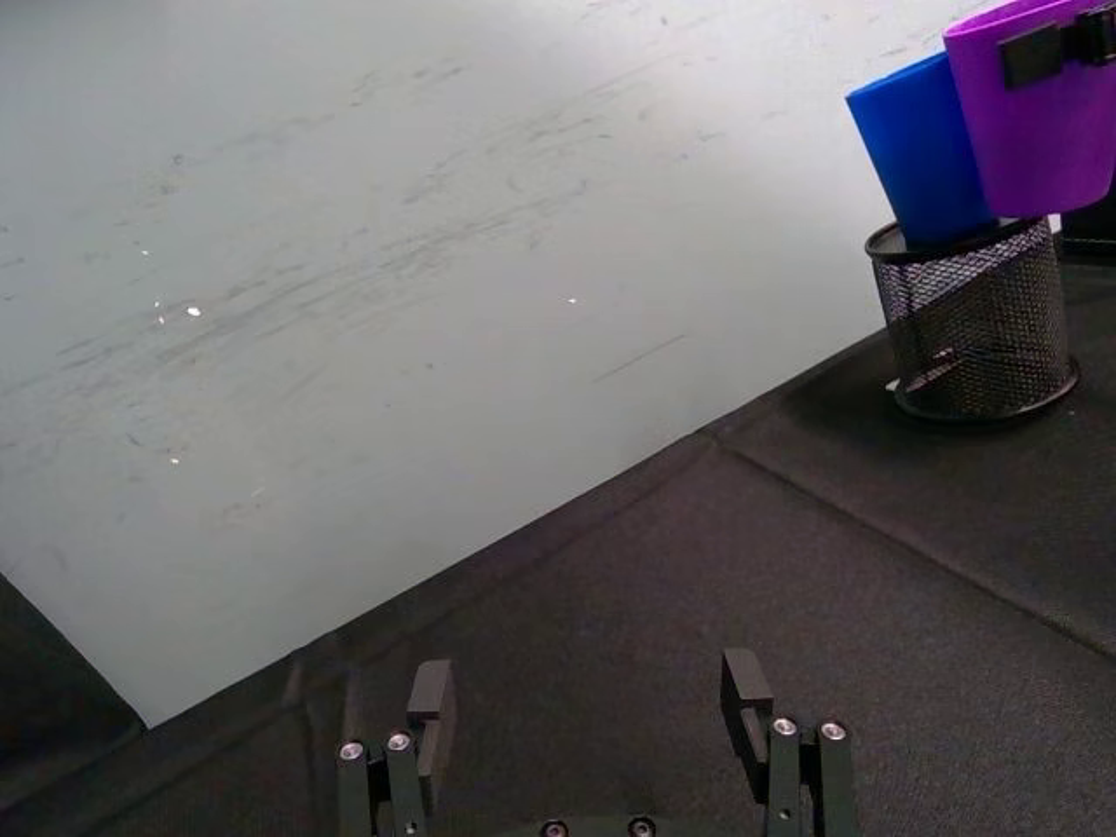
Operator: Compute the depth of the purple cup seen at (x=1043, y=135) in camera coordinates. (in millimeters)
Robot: 280
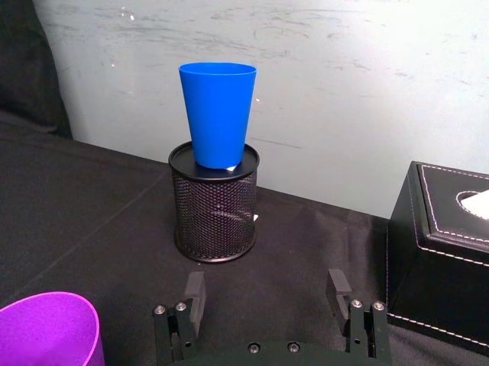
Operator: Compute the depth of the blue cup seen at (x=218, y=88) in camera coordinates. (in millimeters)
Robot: 220
